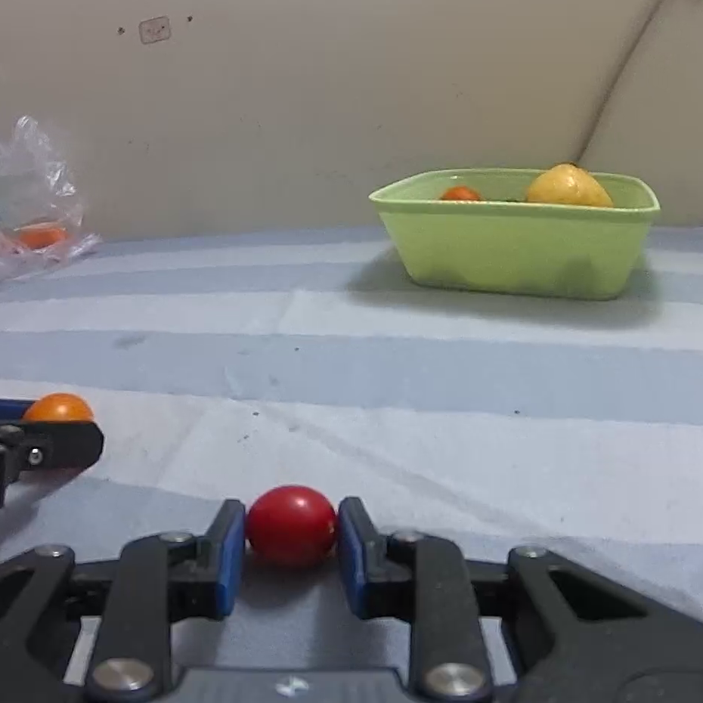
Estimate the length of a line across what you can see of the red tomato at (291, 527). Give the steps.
Actual size ≈ 2.3 cm
Endpoints: (291, 484), (291, 568)
Size in the image = 568 - 484 = 84 px
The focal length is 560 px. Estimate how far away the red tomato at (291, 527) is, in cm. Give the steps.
Depth = focal length × actual size / size in the image = 560 × 2.3 / 84 = 15.3 cm
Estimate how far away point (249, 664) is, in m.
0.137
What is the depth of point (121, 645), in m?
0.062
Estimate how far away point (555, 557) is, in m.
0.085
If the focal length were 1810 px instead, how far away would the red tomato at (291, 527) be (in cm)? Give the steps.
Depth = focal length × actual size / size in the image = 1810 × 2.3 / 84 = 49.6 cm
